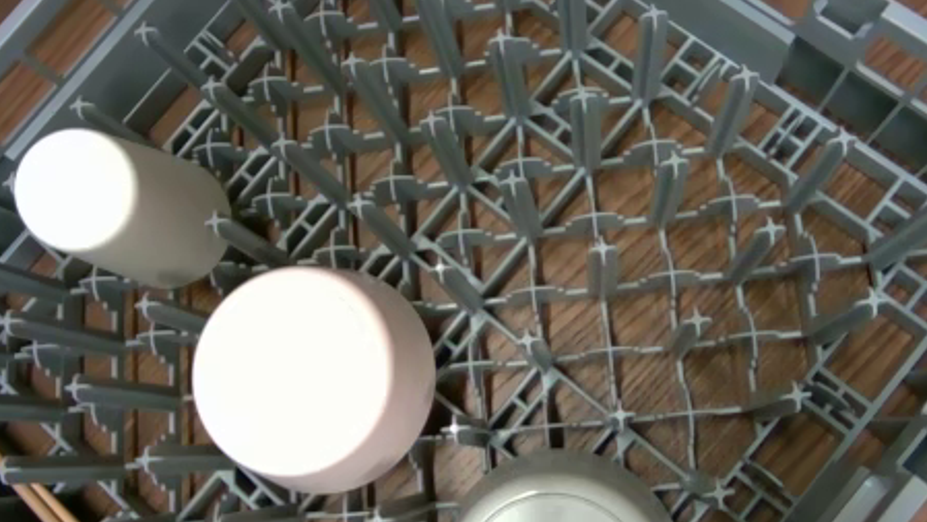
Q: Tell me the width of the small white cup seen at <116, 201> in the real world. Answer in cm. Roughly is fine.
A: Approx. 6 cm.
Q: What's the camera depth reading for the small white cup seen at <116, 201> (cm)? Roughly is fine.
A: Approx. 30 cm.
